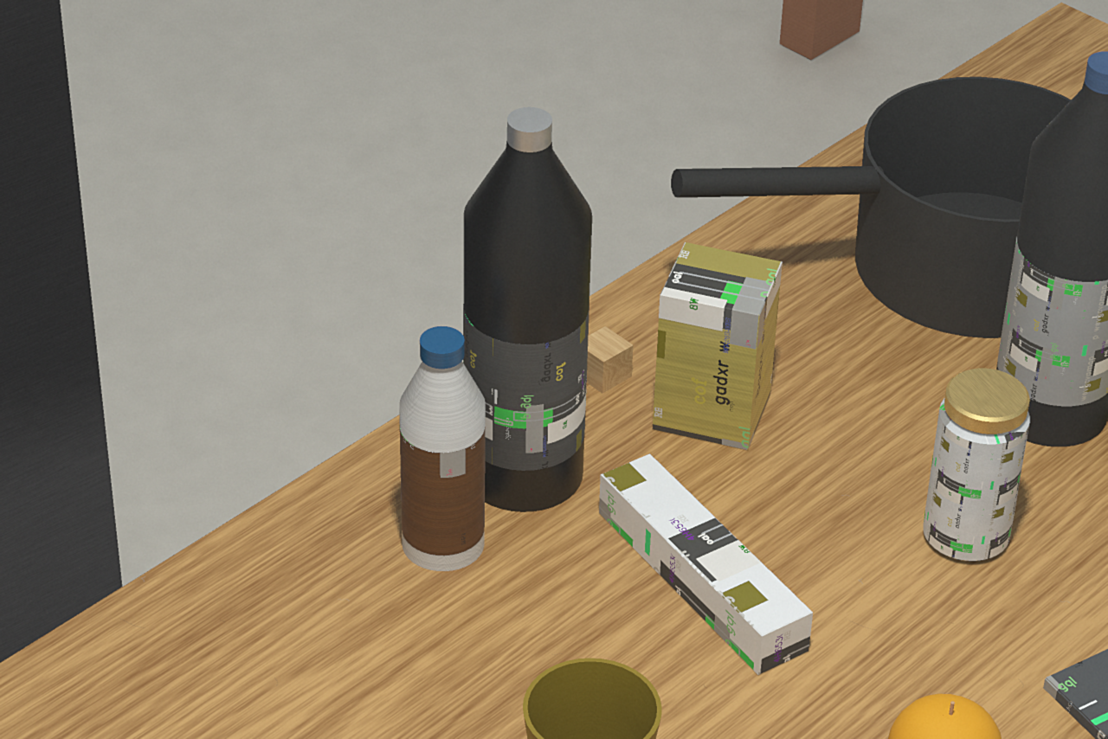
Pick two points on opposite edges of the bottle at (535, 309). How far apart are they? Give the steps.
Physical size ~ 8.7 cm
Opposite edges: (463, 309), (589, 309)
Apparent size = 589 - 463 = 126 px
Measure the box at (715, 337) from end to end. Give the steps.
Physical size ~ 14.4 cm
Opposite edges: (706, 440), (723, 250)
Apparent size = sqrt((723 - 706)**2 + (440 - 250)**2) = 191 px
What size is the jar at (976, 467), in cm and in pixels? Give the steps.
Physical size ~ 14.2 cm
Opposite edges: (963, 560), (991, 368)
Apparent size = sqrt((991 - 963)**2 + (560 - 368)**2) = 194 px
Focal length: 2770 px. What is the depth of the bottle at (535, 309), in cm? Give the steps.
Distance from the camera = focal length * physical size / apparent size = 2770 * 8.7 / 126 = 191.3 cm
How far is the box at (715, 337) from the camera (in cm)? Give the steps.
Distance from the camera = focal length * physical size / apparent size = 2770 * 14.4 / 191 = 208.8 cm
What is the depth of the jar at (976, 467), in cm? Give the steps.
Distance from the camera = focal length * physical size / apparent size = 2770 * 14.2 / 194 = 202.8 cm
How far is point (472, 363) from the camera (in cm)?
194.2
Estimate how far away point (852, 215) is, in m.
2.294
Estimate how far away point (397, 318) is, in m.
3.411
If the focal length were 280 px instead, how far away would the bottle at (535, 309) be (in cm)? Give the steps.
Distance from the camera = focal length * physical size / apparent size = 280 * 8.7 / 126 = 19.3 cm
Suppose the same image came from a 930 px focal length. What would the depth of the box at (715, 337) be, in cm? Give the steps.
Distance from the camera = focal length * physical size / apparent size = 930 * 14.4 / 191 = 70.1 cm
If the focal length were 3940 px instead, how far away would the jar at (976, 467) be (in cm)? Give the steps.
Distance from the camera = focal length * physical size / apparent size = 3940 * 14.2 / 194 = 288.4 cm
